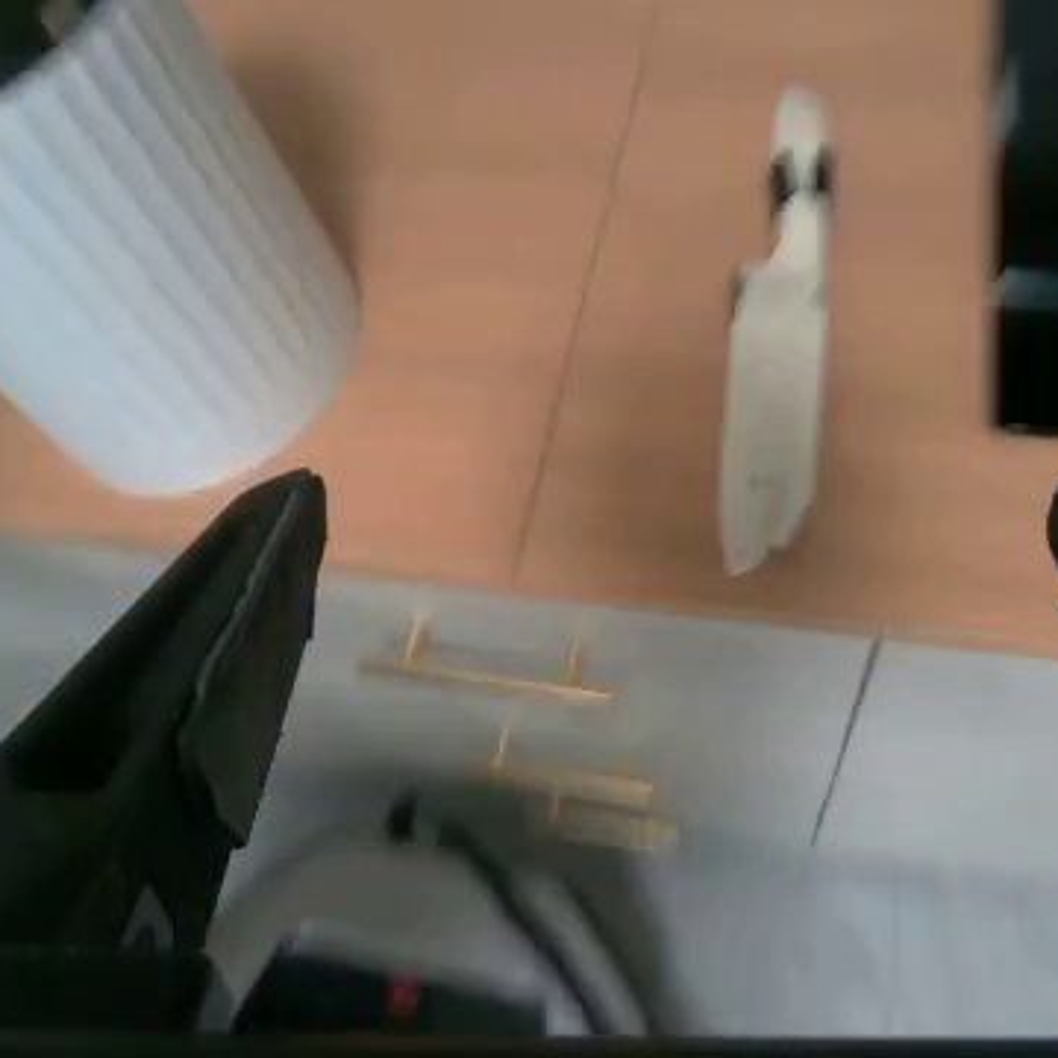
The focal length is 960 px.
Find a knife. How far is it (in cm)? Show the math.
Location: (777, 383)
Opposite edges: (730, 328), (827, 334)
Size in the image = sqrt((827 - 730)^2 + (334 - 328)^2) = 97 px
Physical size ≈ 4.5 cm
Distance = focal length * physical size / size in the image = 960 * 4.5 / 97 = 44.5 cm
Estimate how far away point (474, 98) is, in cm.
53.3
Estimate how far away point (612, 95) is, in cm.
52.2
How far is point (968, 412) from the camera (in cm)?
41.9
